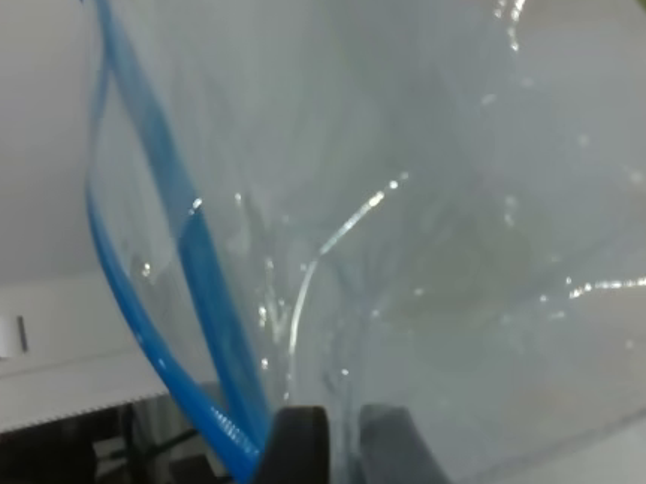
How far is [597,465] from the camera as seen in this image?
277 millimetres

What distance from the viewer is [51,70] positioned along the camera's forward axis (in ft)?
2.146

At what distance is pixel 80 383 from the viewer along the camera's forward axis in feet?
3.481

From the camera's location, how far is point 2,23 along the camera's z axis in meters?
0.619

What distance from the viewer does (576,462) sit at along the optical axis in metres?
0.285

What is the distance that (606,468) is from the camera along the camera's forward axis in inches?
10.75

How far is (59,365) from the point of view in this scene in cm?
103.5

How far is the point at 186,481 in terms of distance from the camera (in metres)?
0.594

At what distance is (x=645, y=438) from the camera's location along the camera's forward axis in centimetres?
25.6

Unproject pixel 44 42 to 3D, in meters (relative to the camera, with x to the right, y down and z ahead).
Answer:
(-0.196, -0.141, 0.636)
